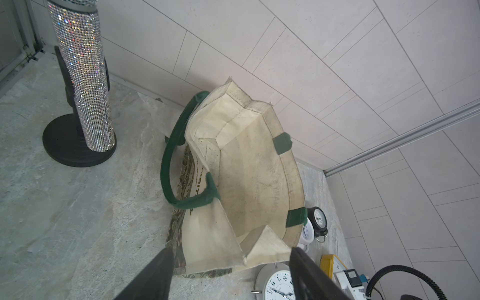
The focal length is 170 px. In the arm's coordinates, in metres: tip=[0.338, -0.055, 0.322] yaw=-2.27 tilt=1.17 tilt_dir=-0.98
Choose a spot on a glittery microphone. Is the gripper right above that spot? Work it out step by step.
Glittery microphone: pixel (83, 77)
Where the gripper would land: (141, 272)
Offset right in the picture ≈ -0.144 m
Offset up in the picture ≈ 0.165 m
Picture right, in the arm's axes = (cos(yaw), sin(yaw)) = (cos(-2.27), sin(-2.27)) = (-0.644, -0.765)
Picture up, in the arm's axes = (-sin(yaw), cos(yaw)) = (0.765, -0.644)
Move = offset right × picture right + offset up × picture up = -0.144 × (-0.644, -0.765) + 0.165 × (0.765, -0.644) = (0.219, 0.004) m
Goal = tip + move = (0.338, -0.055) + (0.219, 0.004) = (0.557, -0.051) m
Length of the move = √(0.219² + 0.004²) = 0.219 m
Lined up (within 0.02 m)? 0.219 ≥ 0.02, so no
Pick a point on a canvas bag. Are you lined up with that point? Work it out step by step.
Canvas bag: pixel (247, 169)
Where the gripper would land: (141, 272)
Offset right in the picture ≈ 0.170 m
Offset up in the picture ≈ 0.207 m
Picture right, in the arm's axes = (cos(yaw), sin(yaw)) = (cos(-2.27), sin(-2.27)) = (-0.644, -0.765)
Picture up, in the arm's axes = (-sin(yaw), cos(yaw)) = (0.765, -0.644)
Move = offset right × picture right + offset up × picture up = 0.170 × (-0.644, -0.765) + 0.207 × (0.765, -0.644) = (0.049, -0.263) m
Goal = tip + move = (0.338, -0.055) + (0.049, -0.263) = (0.387, -0.318) m
Length of the move = √(0.049² + (-0.263)²) = 0.268 m
Lined up (within 0.02 m)? 0.268 ≥ 0.02, so no
